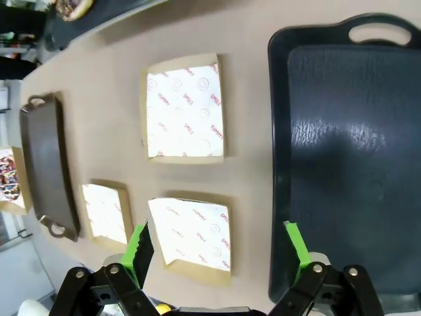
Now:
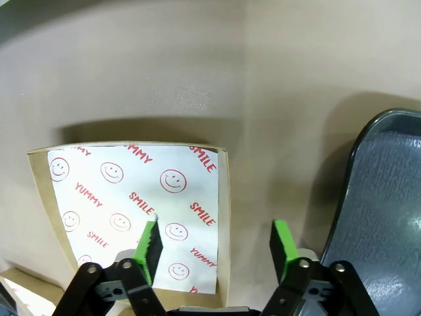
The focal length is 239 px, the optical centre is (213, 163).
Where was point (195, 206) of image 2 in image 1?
[212, 95]
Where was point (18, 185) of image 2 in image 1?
[123, 104]
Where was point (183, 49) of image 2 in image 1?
[206, 28]
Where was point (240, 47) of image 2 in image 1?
[227, 24]
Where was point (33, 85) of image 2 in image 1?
[144, 50]
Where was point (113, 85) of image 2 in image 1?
[180, 46]
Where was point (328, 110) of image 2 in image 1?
[268, 41]
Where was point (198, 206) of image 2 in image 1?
[214, 94]
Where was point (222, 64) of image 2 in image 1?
[221, 31]
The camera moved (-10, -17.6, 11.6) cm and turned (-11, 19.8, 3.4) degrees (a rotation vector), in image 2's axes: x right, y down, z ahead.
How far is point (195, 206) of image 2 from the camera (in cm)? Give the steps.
In image 1: (212, 95)
Lens distortion: small
Corrected for the turn = (212, 95) rotated by (11, -19.8, -3.4) degrees = (115, 37)
Shift in y = 37 - 206 = -169 px
Pixels from centre = 37 - 163 = -126 px
Depth = (focal length * move down - pixels from centre * move ahead) / shift = (239 * (-17.6) - (-126) * 11.6) / (-169) = (-4206.4 - (-1461.6)) / (-169) = -2744.8 / (-169) = 16.2 cm
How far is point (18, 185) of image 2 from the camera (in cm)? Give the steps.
In image 1: (123, 104)
Lens distortion: too large to triangulate
Depth: about 17.2 cm
